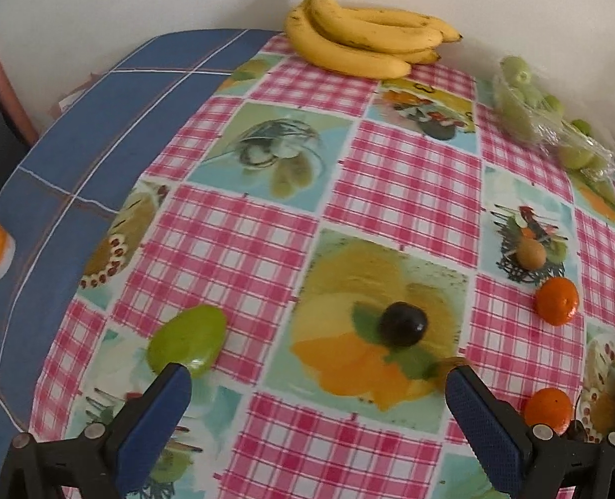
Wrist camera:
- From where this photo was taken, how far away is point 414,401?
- Approx. 16.3cm
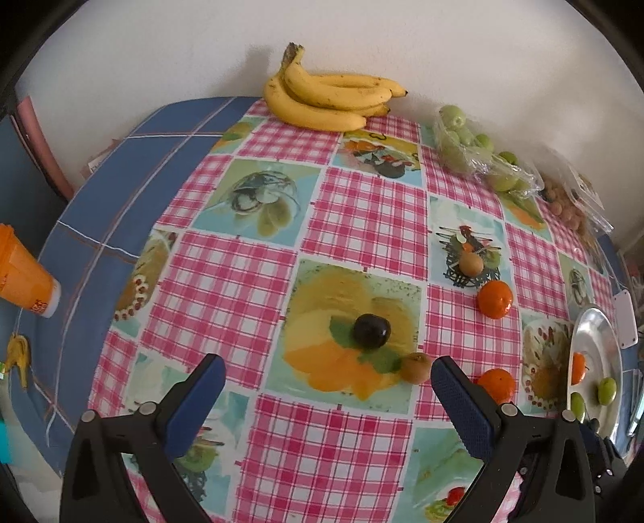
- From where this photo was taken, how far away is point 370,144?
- Approx. 31.0cm
